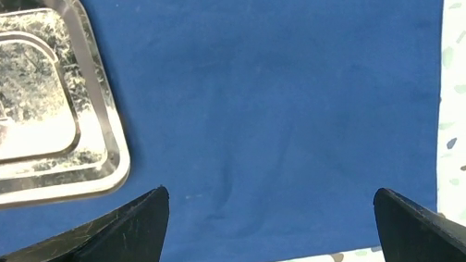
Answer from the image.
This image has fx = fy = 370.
Input: Are my finger tips less than 28 cm off from the blue cloth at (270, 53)? Yes or no?
Output: yes
Input: Are my finger tips less than 50 cm off from the shiny steel tray at (50, 141)? Yes or no?
Output: yes
